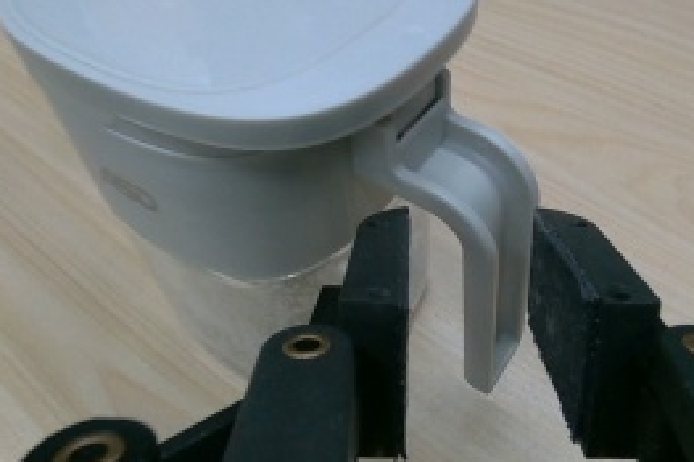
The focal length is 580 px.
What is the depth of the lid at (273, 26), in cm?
10.6
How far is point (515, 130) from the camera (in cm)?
25.8
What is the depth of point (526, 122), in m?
0.261
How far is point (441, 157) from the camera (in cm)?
10.6
